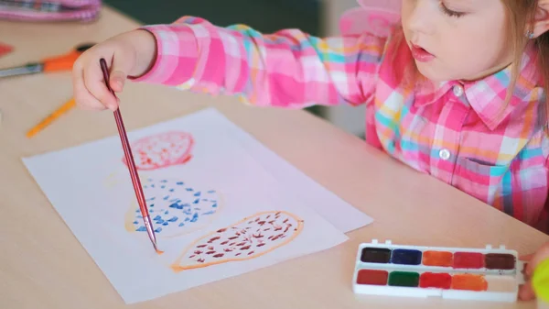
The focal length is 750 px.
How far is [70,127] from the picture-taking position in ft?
3.34

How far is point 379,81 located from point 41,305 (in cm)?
53

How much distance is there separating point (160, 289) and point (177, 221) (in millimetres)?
119

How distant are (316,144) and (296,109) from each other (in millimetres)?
100

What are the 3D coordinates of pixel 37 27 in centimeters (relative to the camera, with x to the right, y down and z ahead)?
(-42, -22, 132)

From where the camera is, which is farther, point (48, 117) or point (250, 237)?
point (48, 117)

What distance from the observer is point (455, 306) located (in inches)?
26.3

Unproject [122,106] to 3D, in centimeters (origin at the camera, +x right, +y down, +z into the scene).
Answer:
(-22, -7, 107)

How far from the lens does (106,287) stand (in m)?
0.71

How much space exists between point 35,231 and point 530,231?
515mm

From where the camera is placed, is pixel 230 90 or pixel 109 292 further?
pixel 230 90

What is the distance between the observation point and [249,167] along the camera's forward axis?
2.99 ft

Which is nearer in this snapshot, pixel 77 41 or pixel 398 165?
pixel 398 165

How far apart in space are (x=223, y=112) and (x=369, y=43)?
0.73ft

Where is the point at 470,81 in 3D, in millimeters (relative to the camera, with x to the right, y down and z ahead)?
(240, -90, 924)

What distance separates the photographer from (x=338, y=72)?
103 cm

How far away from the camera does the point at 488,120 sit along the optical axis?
92cm

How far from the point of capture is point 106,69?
0.78m

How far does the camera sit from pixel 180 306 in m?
0.68

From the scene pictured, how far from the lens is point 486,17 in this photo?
818mm

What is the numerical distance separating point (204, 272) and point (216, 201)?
14 cm

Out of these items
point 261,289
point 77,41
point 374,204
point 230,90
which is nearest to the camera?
point 261,289

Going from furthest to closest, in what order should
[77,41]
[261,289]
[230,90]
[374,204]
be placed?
[77,41] → [230,90] → [374,204] → [261,289]
